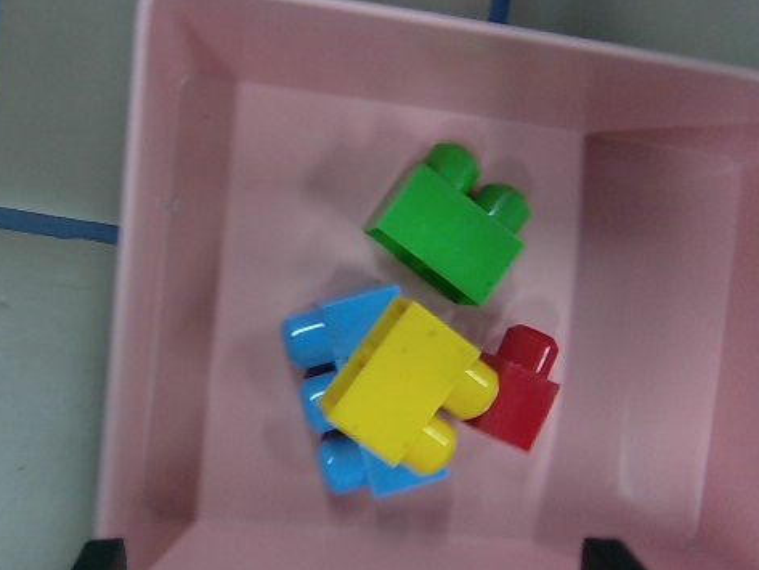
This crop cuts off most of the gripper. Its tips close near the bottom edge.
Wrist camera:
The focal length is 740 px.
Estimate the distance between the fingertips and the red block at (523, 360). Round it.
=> 0.22 m
